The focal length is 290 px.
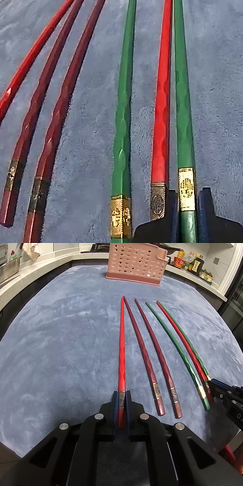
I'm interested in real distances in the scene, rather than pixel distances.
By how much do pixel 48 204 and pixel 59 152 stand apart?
0.030 metres

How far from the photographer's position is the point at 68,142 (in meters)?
0.162

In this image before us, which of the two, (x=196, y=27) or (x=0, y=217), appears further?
(x=196, y=27)

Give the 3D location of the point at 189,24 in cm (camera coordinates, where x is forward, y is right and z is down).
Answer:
(17.9, 4.3, -6.5)

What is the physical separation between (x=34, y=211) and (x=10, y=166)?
0.037 metres

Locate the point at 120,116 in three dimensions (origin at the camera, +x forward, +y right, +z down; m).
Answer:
(0.153, 0.000, -0.003)

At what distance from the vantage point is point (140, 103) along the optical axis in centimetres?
15.7

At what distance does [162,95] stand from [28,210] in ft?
0.312

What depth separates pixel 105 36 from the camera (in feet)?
0.656

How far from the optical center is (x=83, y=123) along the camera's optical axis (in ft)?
0.542

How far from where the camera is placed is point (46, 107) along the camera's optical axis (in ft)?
0.605

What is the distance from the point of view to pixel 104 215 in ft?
0.430

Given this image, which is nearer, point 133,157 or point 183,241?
point 183,241

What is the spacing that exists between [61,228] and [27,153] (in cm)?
5.4

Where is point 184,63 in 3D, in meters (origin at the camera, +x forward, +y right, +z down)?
(0.160, 0.035, -0.033)

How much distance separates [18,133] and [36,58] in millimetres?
67

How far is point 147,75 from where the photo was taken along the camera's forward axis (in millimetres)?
167

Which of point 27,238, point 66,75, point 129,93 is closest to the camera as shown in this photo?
point 27,238

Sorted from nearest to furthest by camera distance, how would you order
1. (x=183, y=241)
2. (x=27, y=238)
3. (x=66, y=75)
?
(x=183, y=241) < (x=27, y=238) < (x=66, y=75)

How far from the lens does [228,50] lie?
0.513 ft

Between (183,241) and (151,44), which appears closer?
(183,241)

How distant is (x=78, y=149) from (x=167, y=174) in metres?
0.053

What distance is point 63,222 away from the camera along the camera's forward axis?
13.7 cm
